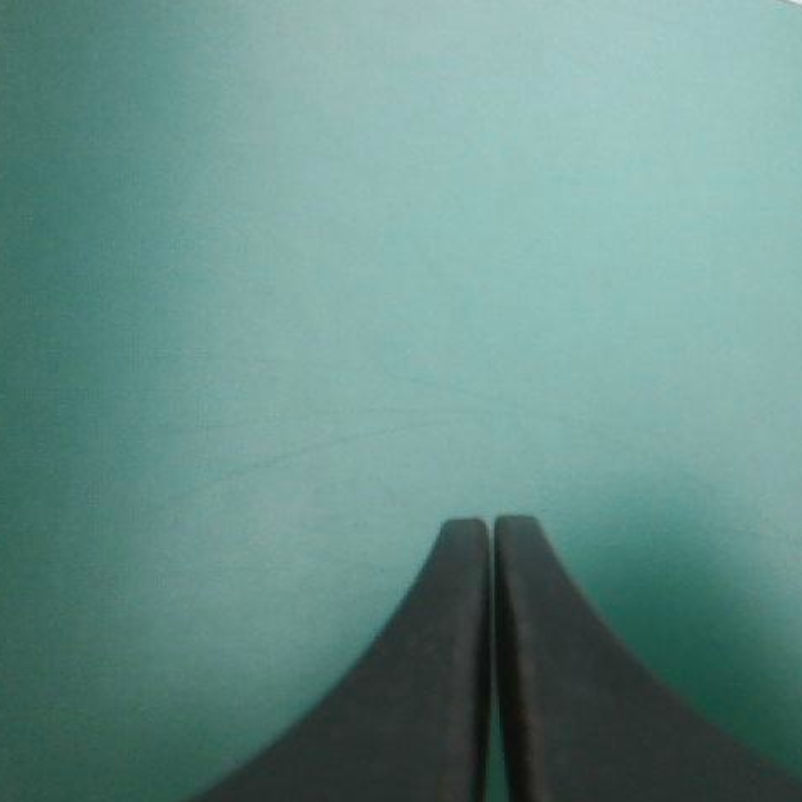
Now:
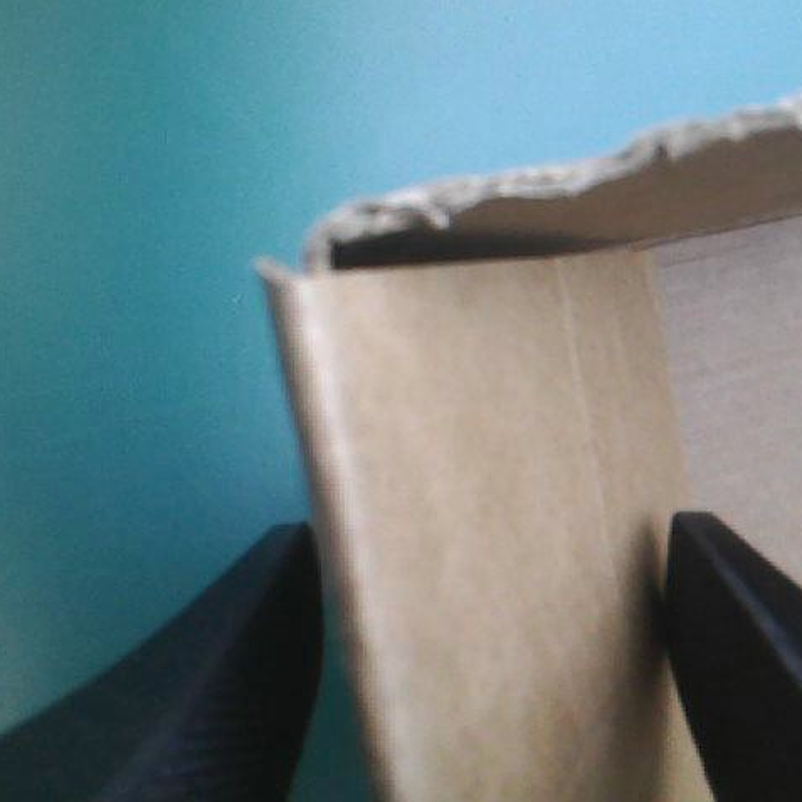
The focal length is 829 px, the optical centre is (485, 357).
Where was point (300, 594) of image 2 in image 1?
on the gripper
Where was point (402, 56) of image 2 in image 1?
[500, 196]
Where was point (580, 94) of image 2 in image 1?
[616, 230]
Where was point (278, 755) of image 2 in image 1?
on the gripper
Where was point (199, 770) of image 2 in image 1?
on the gripper
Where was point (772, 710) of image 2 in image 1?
on the gripper
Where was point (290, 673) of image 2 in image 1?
on the gripper
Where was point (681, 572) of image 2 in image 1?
on the gripper
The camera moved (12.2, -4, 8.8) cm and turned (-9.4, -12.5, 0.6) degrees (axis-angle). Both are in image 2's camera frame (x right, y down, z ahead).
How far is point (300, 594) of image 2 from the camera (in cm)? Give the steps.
Match in image 1: it moves with the camera, so can't triangulate
Depth by eye ≈ 10.7 cm
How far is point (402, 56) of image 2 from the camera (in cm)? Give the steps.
Match in image 1: (500, 196)
Lens distortion: small
Corrected for the turn = (500, 196) rotated by (9.4, 12.5, -0.6) degrees = (688, 40)
Parallax in x = 688 − 402 = 286 px
Pixels from centre = 688 − 485 = 203 px
Depth = (focal length × move right − pixels from centre × move ahead) / parallax = (829 × 12.2 − 203 × 8.8) / 286 = (10113.8 − 1786.4) / 286 = 8327.4 / 286 = 29.1 cm
